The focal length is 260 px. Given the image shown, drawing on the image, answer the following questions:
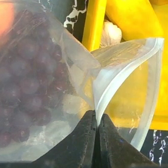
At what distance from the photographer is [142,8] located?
353 millimetres

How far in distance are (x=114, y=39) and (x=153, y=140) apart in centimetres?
20.5

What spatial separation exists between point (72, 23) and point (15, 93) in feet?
0.47

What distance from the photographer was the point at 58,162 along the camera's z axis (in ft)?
0.26

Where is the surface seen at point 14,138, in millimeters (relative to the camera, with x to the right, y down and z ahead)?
(-72, 57, 275)

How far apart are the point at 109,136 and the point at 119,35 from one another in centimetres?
27.0

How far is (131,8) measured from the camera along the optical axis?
34.6 centimetres

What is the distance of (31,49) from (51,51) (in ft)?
0.07

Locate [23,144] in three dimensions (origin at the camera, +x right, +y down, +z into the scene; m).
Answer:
(-0.060, 0.061, 0.269)

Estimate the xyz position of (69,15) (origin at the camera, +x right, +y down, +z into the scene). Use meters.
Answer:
(-0.020, -0.096, 0.368)

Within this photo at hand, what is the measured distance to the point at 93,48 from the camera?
0.32 metres

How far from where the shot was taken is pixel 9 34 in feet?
0.90

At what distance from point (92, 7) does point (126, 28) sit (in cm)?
5.7

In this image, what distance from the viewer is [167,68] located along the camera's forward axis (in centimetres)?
45.0

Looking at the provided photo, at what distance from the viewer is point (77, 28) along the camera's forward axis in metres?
0.37

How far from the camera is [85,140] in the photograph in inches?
3.90

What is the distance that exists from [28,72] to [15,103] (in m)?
0.04

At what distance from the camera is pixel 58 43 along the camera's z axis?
289mm
